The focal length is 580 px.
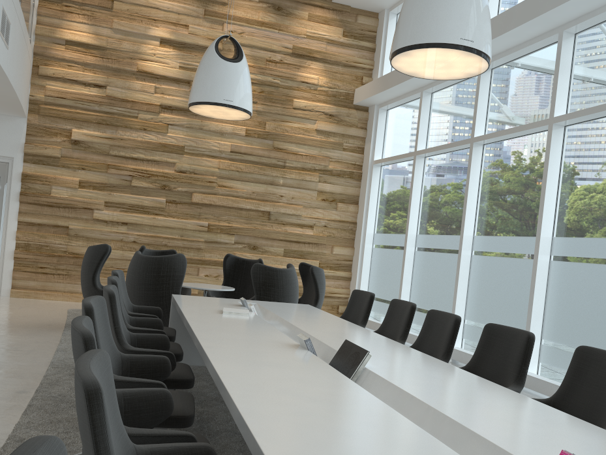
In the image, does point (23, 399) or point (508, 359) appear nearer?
point (508, 359)

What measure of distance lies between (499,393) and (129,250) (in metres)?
8.73

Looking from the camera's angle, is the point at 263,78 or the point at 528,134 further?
the point at 263,78

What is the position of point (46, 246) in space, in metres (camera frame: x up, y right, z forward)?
(-0.33, -4.48, 10.17)

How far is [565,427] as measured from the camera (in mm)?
2291

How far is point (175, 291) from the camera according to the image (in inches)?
255

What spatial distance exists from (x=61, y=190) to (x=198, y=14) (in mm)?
4032

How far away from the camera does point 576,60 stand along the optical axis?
6.87m

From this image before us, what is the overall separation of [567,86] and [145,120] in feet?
23.0

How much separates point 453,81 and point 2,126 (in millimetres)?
7555

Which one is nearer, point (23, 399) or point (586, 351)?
point (586, 351)

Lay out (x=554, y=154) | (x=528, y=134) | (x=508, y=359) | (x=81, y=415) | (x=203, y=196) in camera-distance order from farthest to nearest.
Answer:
(x=203, y=196) > (x=528, y=134) > (x=554, y=154) > (x=508, y=359) > (x=81, y=415)

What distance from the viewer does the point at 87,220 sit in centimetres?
1032

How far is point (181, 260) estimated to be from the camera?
660 centimetres

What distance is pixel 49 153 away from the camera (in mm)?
10165

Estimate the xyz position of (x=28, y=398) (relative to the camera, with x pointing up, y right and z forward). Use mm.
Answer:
(-1304, -2096, 4371)

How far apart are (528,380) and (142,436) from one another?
5.38 meters

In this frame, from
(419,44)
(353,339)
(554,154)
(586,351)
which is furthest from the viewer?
(554,154)

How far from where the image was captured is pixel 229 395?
7.54 ft

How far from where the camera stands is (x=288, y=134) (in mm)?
11194

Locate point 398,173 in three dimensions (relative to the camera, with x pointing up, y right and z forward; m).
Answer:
(0.98, 1.75, 10.70)

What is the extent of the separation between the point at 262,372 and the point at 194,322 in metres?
1.55

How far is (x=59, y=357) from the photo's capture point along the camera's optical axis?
5.78 metres
